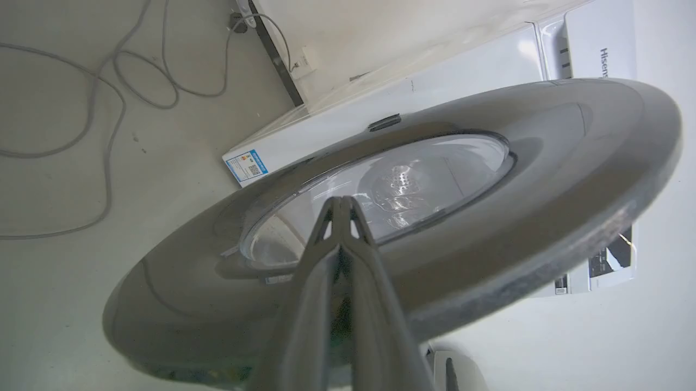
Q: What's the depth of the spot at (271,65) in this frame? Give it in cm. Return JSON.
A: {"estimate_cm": 99.4}
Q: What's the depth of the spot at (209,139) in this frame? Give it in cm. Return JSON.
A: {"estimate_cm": 70.0}
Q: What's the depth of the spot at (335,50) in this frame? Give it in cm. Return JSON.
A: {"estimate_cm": 96.3}
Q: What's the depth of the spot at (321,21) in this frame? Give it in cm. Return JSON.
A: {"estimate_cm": 94.8}
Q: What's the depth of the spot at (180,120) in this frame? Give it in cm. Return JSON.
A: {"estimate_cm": 64.3}
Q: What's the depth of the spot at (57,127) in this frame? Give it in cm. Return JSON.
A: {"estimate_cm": 43.7}
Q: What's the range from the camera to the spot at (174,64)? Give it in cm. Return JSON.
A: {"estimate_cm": 65.4}
